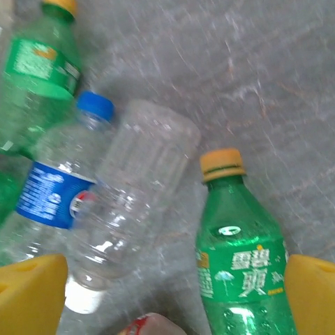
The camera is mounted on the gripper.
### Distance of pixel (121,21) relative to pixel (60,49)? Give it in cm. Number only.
7

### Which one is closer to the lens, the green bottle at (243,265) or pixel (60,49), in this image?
green bottle at (243,265)

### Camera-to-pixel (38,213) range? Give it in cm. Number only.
21

